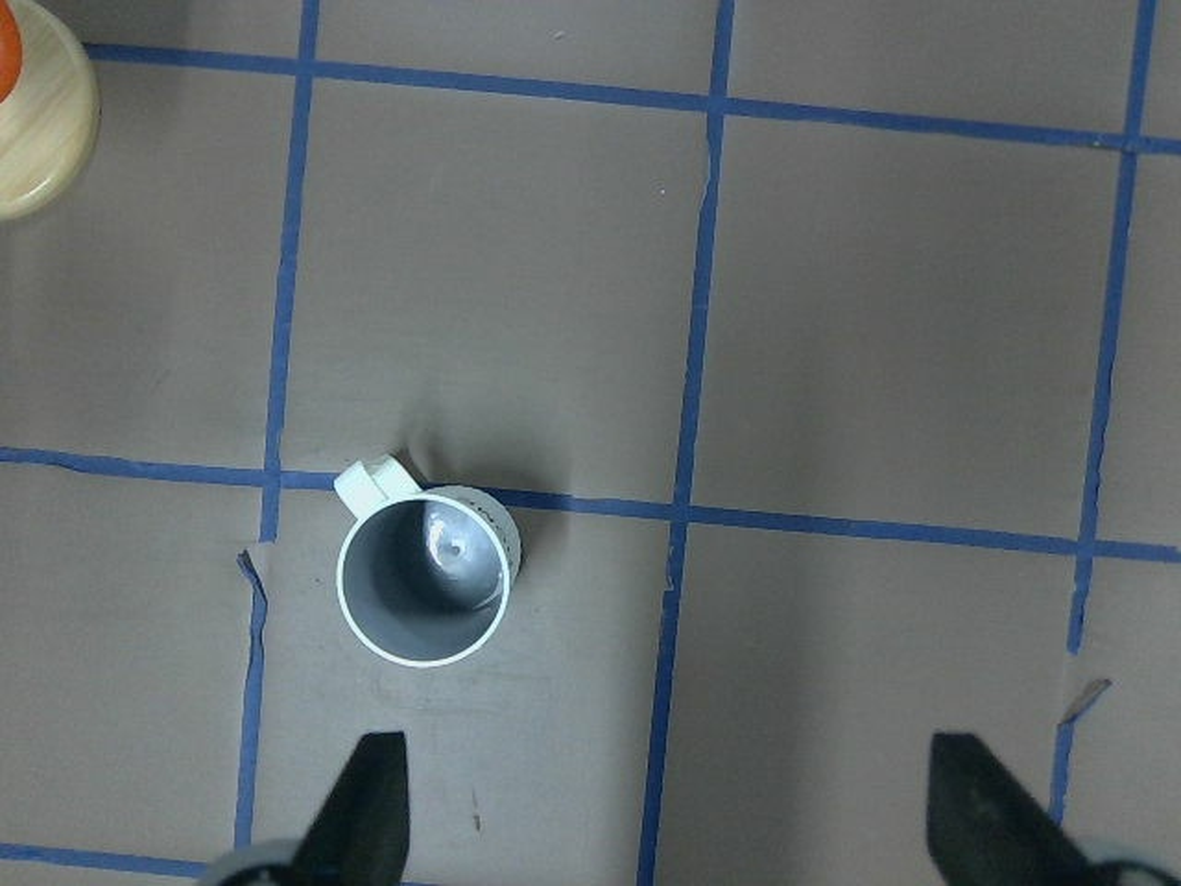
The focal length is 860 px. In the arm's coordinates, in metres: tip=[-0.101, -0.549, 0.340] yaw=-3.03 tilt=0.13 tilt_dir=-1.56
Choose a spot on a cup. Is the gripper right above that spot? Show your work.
Cup: at (423, 576)
Spot straight below the gripper: (614, 556)
Gap right in the image ≈ -0.111 m
Gap up in the image ≈ -0.010 m
Image right, in the arm's axes = (cos(yaw), sin(yaw)) = (cos(-3.03), sin(-3.03)) = (-0.994, -0.111)
Image up, in the arm's axes = (-sin(yaw), cos(yaw)) = (0.111, -0.994)
Move = gap right · image right + gap up · image up = -0.111 · (-0.994, -0.111) + (-0.010) · (0.111, -0.994) = (0.109, 0.022) m
New position = tip + move = (-0.101, -0.549) + (0.109, 0.022) = (0.008, -0.527) m
Distance to move = √(0.109² + 0.022²) = 0.111 m
Lined up (within 0.02 m)? 0.111 ≥ 0.02, so no
